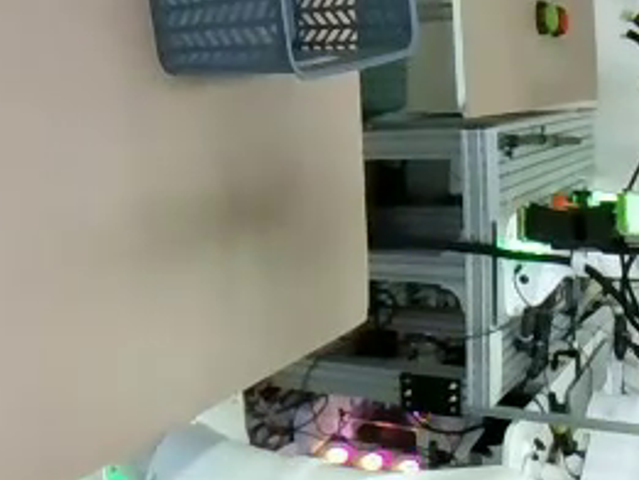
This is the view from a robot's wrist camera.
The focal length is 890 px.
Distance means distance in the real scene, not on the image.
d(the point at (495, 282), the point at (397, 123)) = 0.4 m
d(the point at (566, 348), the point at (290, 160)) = 1.5 m
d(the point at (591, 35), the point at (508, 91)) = 0.8 m
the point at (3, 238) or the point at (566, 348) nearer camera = the point at (3, 238)
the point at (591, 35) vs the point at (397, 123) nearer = the point at (397, 123)
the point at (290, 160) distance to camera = 0.9 m
